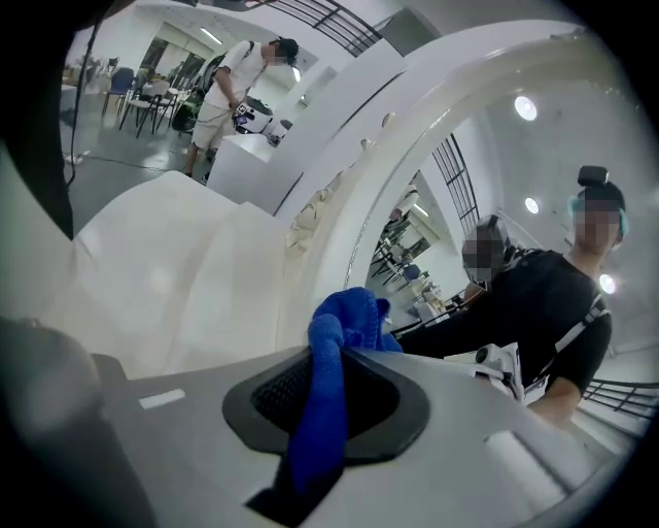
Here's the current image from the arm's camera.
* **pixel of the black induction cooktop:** No black induction cooktop in view.
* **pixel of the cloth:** (335,350)
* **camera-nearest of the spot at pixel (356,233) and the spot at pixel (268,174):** The spot at pixel (356,233).
